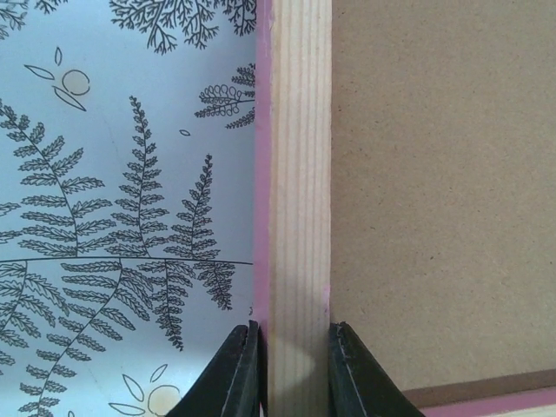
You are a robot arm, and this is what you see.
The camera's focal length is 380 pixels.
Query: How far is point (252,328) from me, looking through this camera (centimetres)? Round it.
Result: 8 centimetres
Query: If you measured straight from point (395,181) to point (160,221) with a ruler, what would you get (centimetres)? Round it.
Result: 8 centimetres
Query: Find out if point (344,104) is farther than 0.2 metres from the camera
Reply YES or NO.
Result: NO
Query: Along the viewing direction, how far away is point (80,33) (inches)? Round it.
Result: 4 inches
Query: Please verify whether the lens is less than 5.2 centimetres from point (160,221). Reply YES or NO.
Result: NO
